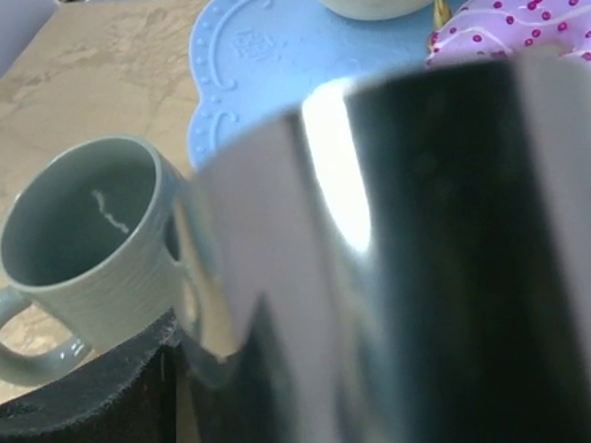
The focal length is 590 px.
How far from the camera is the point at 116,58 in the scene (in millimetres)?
507

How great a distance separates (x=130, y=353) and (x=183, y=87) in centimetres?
37.1

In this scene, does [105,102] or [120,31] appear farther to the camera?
[120,31]

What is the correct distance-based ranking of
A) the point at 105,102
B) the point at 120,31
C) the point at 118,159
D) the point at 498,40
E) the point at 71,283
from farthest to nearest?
1. the point at 120,31
2. the point at 105,102
3. the point at 118,159
4. the point at 71,283
5. the point at 498,40

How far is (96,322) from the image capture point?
0.268 meters

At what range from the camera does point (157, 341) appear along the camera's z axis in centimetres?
10.7

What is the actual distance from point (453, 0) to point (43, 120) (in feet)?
1.266

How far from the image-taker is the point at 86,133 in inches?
18.11

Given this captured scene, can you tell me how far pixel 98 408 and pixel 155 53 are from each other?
454 millimetres

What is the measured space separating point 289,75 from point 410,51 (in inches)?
1.89

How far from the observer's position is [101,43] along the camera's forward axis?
533 millimetres

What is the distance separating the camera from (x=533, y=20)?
16.6 cm

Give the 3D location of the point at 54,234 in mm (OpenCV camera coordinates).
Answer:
(-127, 7, 310)

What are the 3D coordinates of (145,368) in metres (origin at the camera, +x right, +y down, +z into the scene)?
(-0.024, 0.024, 0.094)

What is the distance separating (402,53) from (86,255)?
205mm

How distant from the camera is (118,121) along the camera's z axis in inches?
17.83

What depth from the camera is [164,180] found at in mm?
267

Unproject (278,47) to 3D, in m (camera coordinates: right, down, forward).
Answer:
(-0.007, -0.072, 0.245)

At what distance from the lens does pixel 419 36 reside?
8.81 inches

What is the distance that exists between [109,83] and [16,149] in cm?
9.3

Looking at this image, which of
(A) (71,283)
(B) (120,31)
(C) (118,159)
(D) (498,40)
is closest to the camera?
(D) (498,40)

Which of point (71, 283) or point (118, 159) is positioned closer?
point (71, 283)
